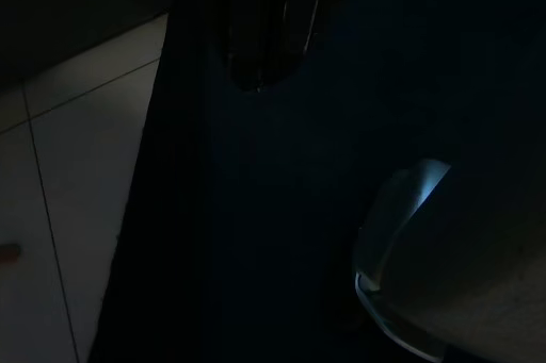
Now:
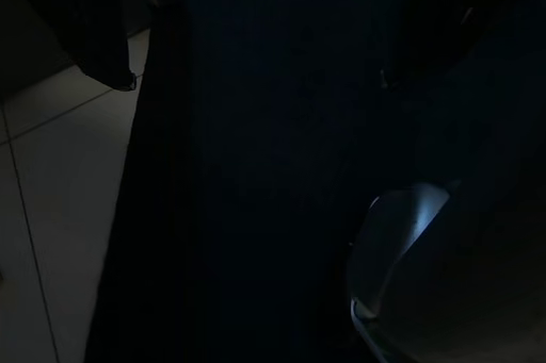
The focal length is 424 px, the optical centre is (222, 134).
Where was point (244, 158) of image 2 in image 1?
[257, 143]
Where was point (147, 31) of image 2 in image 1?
[165, 15]
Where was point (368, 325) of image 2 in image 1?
[371, 297]
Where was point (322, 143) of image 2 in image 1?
[334, 131]
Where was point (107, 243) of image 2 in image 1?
[121, 221]
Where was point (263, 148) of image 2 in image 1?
[276, 134]
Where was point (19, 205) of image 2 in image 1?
[38, 183]
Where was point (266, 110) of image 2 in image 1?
[279, 97]
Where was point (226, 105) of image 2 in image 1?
[241, 92]
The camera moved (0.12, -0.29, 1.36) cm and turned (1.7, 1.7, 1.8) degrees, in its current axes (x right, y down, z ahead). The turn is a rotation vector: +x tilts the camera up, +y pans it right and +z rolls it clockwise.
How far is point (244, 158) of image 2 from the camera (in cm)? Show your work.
In image 1: (257, 143)
Lens distortion: small
With the camera's turn undone = (257, 143) rotated by (-1.7, -1.7, -1.8) degrees = (245, 155)
Shift in y = 155 - 158 = -3 px, too small to triangulate
Depth by eye ~ 58.8 cm
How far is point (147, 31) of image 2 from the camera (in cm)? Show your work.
In image 1: (165, 15)
Lens distortion: small
With the camera's turn undone = (165, 15) rotated by (-1.7, -1.7, -1.8) degrees = (149, 30)
Shift in x = 149 - 147 = 2 px, too small to triangulate
Depth by eye ~ 70.2 cm
